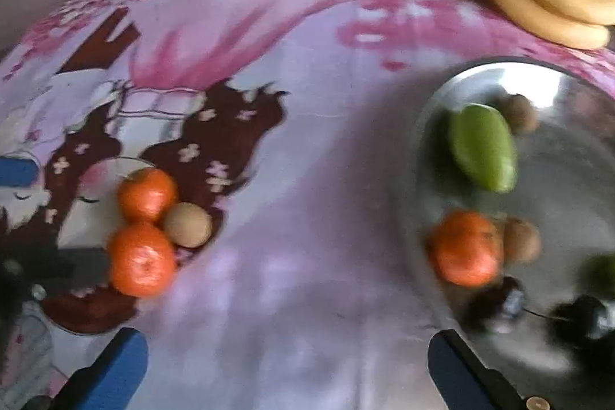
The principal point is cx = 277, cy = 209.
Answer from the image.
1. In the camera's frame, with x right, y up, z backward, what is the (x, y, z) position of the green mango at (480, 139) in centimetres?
(10.8, 5.0, -17.0)
